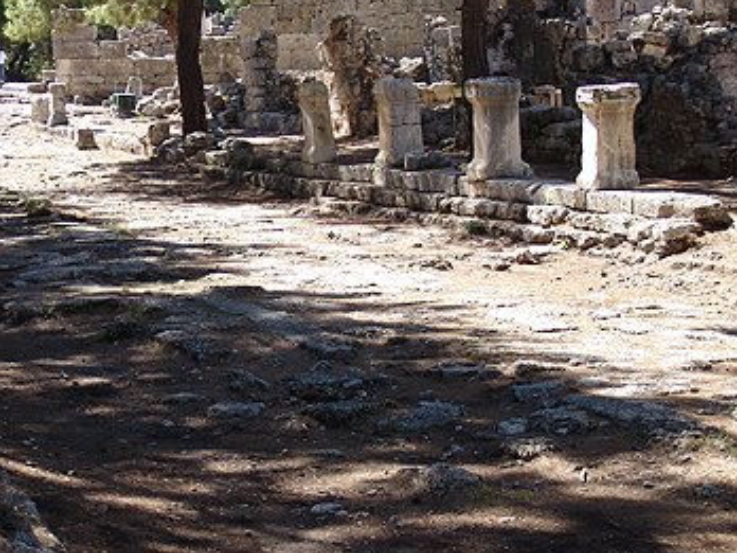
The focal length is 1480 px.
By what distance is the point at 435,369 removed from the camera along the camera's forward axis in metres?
8.34

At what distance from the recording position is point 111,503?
6037mm

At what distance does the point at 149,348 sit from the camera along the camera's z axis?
9112 millimetres

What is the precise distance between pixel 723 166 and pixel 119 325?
31.6ft

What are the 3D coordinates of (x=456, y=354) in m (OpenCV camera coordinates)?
(0.51, 0.46, 8.78)

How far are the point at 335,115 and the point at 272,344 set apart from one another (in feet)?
49.5

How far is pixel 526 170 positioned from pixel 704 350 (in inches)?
246

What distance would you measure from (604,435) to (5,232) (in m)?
9.26

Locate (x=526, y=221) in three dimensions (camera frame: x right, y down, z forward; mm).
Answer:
(1480, -522, 14149)

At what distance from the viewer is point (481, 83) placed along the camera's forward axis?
1477cm

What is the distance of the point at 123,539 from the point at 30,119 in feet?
88.7

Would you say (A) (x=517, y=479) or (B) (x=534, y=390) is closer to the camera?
(A) (x=517, y=479)

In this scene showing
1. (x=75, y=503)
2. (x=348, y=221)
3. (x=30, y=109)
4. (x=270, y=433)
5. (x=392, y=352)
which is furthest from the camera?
(x=30, y=109)

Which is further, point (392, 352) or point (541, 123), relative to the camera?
point (541, 123)

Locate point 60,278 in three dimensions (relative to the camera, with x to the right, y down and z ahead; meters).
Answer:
(-2.47, 0.02, 11.76)

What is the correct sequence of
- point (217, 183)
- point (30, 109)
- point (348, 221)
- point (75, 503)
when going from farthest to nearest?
point (30, 109) > point (217, 183) > point (348, 221) > point (75, 503)

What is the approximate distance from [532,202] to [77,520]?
900cm

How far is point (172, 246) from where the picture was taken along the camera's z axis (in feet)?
44.7

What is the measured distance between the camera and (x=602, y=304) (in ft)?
35.2

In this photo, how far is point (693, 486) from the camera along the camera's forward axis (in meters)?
6.16

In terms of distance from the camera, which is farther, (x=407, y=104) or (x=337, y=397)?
(x=407, y=104)

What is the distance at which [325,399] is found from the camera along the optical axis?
7.81 meters

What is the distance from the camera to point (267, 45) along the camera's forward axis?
29.0 m
